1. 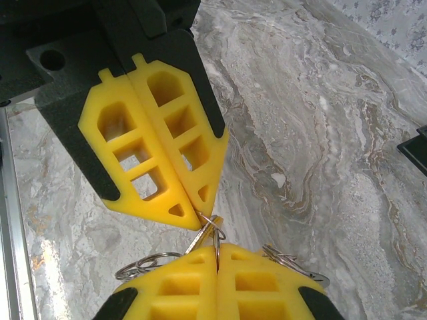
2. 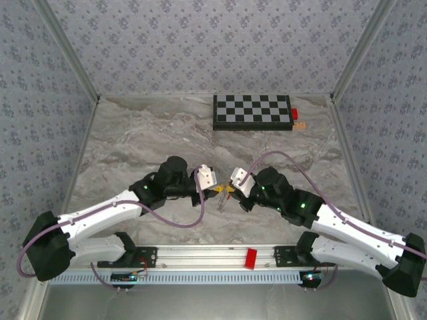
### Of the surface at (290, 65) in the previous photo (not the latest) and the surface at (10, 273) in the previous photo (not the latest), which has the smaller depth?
I'd say the surface at (10, 273) in the previous photo (not the latest).

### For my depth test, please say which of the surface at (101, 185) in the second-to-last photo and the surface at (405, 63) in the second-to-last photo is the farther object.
The surface at (405, 63) in the second-to-last photo is further.

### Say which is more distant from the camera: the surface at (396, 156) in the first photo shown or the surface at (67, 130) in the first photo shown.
The farther one is the surface at (396, 156) in the first photo shown.

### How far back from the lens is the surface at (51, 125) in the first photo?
Around 7.4 cm.

